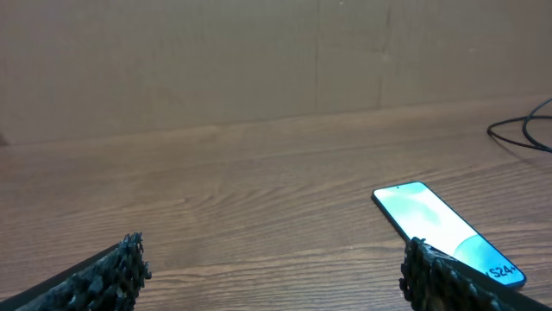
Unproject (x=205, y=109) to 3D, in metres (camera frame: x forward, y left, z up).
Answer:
(0.592, 0.150, 0.099)

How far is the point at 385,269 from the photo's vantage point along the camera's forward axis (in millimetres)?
276

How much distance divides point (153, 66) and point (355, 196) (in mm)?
445

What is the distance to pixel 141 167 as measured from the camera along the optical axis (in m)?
0.479

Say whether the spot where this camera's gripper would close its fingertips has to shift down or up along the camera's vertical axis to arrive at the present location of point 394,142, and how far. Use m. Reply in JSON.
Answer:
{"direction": "up", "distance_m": 0.057}

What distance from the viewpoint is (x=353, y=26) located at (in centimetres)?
54.7

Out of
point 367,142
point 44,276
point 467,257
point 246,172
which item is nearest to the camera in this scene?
point 467,257

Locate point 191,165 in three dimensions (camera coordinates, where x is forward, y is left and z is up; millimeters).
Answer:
(471, 144, -15)

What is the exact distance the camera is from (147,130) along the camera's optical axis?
23.59 inches

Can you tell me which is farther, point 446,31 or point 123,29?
point 446,31

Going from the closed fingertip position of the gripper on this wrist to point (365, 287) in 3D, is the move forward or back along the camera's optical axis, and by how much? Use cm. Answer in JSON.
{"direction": "forward", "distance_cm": 16.6}

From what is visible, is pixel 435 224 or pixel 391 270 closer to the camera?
pixel 391 270

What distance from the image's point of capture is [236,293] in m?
0.265

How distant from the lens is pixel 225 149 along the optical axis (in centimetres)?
51.1

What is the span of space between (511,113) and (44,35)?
910 millimetres

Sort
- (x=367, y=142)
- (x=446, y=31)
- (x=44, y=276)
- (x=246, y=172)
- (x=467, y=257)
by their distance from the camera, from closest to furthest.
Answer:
(x=467, y=257)
(x=44, y=276)
(x=246, y=172)
(x=367, y=142)
(x=446, y=31)

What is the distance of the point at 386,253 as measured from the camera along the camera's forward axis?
293 mm

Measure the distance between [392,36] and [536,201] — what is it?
1.253 feet

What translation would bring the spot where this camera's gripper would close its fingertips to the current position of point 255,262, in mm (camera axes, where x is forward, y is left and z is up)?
(200, 21, -78)

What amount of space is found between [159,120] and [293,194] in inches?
14.37

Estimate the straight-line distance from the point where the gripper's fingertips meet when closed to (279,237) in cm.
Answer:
23.5

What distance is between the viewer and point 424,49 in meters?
0.586

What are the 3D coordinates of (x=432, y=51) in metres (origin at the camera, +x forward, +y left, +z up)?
(0.589, -0.331, 0.222)

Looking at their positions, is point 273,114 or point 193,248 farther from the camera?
point 273,114

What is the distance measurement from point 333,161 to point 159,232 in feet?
0.905

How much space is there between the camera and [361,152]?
1.548 feet

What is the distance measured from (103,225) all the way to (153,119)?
0.289 metres
